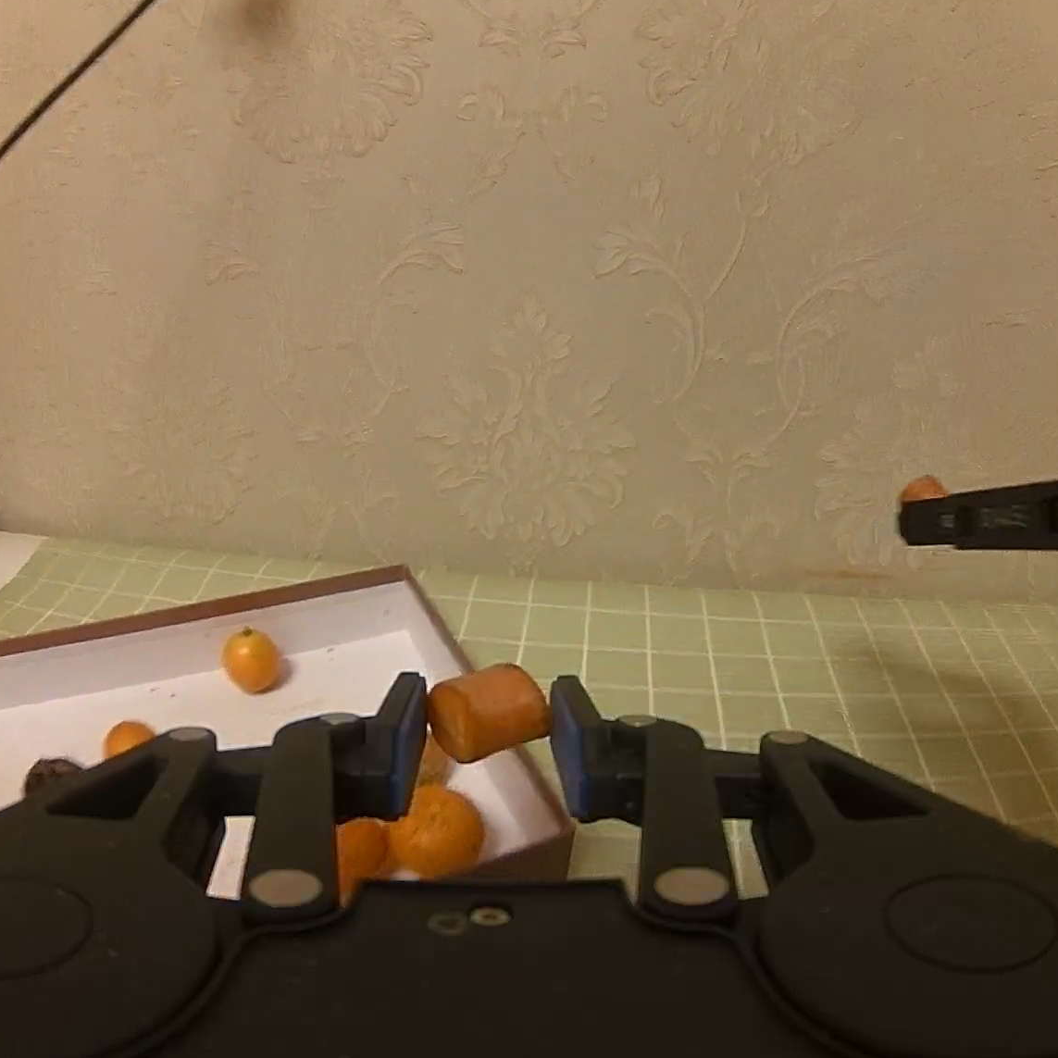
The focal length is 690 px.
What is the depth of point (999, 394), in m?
0.385
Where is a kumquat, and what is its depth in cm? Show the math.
Location: (250, 659)
Endpoints: (228, 637), (274, 683)
Size in the image = √((274 - 228)² + (683 - 637)²) = 65 px
Actual size ≈ 3.5 cm
Distance from the camera = focal length × actual size / size in the image = 690 × 3.5 / 65 = 37.2 cm
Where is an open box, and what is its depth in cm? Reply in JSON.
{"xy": [74, 678], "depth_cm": 34.1}
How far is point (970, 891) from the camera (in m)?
0.051
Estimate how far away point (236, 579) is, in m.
0.459
